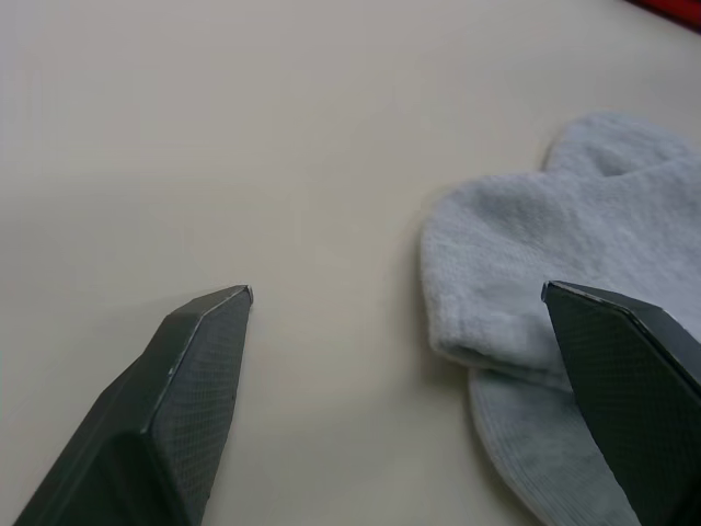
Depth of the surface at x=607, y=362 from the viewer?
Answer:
Approx. 3.0 inches
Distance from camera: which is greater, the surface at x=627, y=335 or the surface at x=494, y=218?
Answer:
The surface at x=494, y=218
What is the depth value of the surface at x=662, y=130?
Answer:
Approx. 6.9 inches
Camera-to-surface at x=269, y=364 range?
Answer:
Approx. 3.8 inches
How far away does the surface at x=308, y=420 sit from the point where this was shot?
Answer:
Approx. 3.7 inches
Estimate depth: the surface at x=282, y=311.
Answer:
Approx. 4.0 inches
